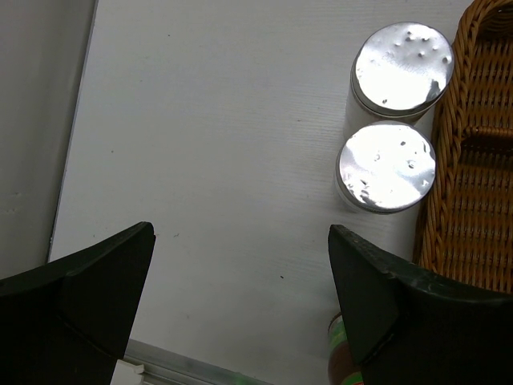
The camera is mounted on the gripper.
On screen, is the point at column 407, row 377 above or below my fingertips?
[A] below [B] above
A
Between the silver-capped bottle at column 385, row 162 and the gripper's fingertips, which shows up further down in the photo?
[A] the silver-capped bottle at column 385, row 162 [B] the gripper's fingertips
B
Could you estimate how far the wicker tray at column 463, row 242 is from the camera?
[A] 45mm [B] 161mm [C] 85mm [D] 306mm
D
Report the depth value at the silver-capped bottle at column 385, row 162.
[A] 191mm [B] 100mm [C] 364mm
A
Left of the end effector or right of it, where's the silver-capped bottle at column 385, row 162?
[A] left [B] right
B
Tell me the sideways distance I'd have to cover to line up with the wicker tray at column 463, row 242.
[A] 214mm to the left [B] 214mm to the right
B
